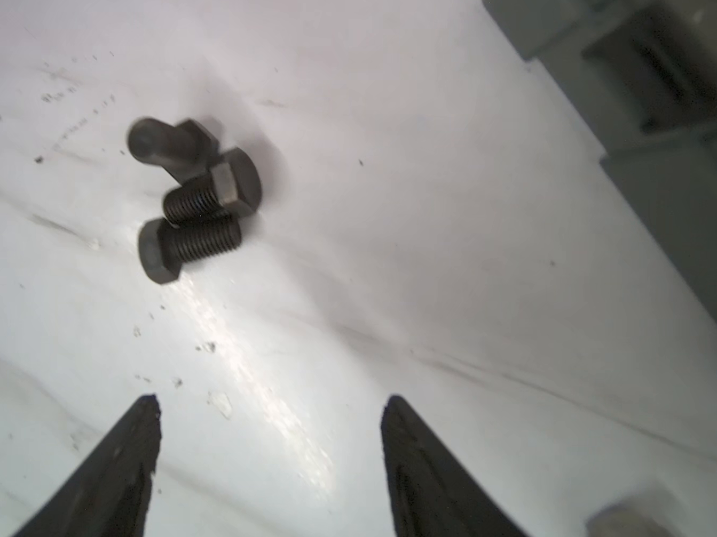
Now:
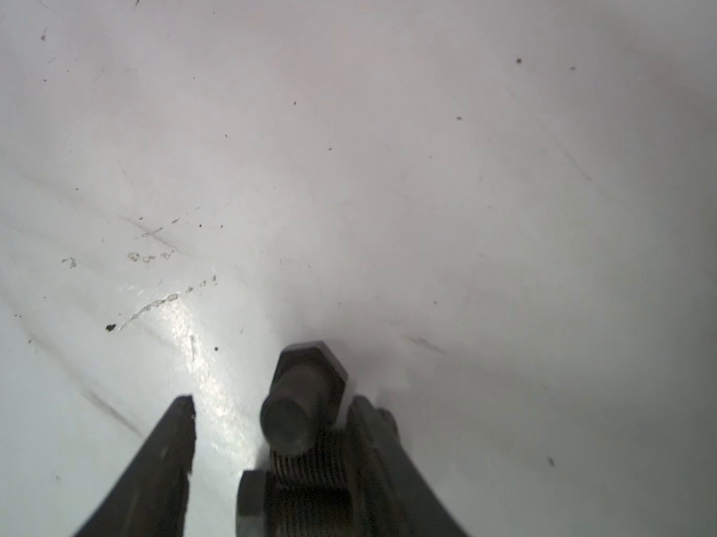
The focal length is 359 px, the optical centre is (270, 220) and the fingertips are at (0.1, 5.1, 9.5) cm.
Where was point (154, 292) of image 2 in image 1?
[67, 122]
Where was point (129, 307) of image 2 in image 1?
[51, 139]
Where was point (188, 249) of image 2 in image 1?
[88, 80]
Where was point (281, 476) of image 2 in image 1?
[171, 216]
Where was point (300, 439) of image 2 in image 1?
[156, 154]
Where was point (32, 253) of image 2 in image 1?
out of view
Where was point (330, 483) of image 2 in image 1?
[204, 206]
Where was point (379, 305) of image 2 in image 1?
[236, 85]
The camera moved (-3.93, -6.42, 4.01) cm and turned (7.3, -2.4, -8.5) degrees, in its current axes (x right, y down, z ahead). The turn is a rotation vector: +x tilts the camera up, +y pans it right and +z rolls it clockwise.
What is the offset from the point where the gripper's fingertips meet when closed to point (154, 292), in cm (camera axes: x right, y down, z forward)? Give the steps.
Same point in image 1: (67, 122)
Lens distortion: small, but non-square pixels can throw off triangulation
Estimated depth ≈ 15.0 cm
Right of the camera ≈ -4.9 cm
Down from the camera ≈ 2.8 cm
Offset = (right, down, depth) − fingertips = (-4.9, 2.8, 15.0) − (0.1, 5.1, 9.5) = (-5.0, -2.3, 5.5) cm
If I closed now, would that point be between the fingertips? no
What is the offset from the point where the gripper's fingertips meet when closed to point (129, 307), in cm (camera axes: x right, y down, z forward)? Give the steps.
Same point in image 1: (51, 139)
Lens distortion: small, but non-square pixels can throw off triangulation
Estimated depth ≈ 15.2 cm
Right of the camera ≈ -5.9 cm
Down from the camera ≈ 3.4 cm
Offset = (right, down, depth) − fingertips = (-5.9, 3.4, 15.2) − (0.1, 5.1, 9.5) = (-6.0, -1.7, 5.7) cm
If I closed now, would that point be between the fingertips? no
